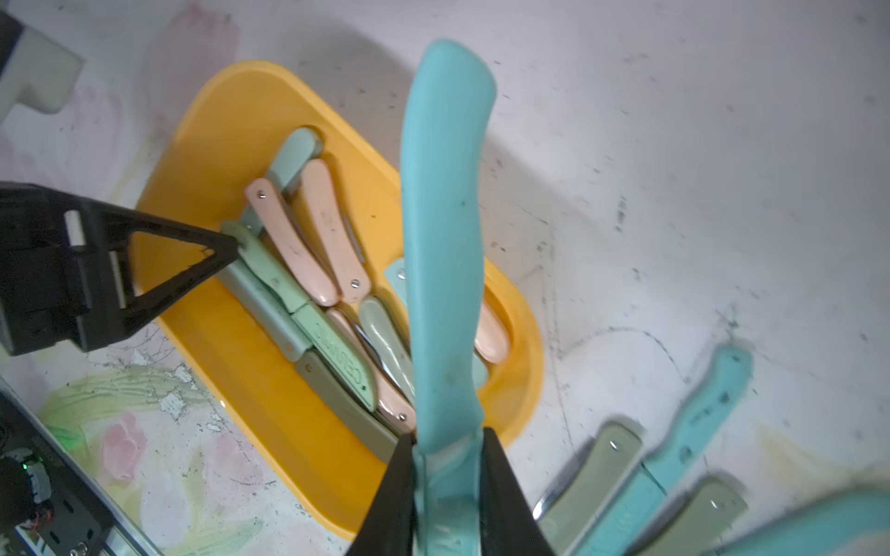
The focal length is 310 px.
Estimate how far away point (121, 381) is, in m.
0.295
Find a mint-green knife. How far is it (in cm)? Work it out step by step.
Pixel: (336, 350)
Endpoints: (230, 221), (377, 400)
Size in pixels = sqrt((377 - 230)**2 + (400 - 221)**2) = 232 px
Actual size ~ 16.3 cm
Depth = focal length * actual size / size in pixels = 310 * 16.3 / 232 = 21.8 cm
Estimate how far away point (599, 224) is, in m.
0.192
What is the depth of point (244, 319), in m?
0.228
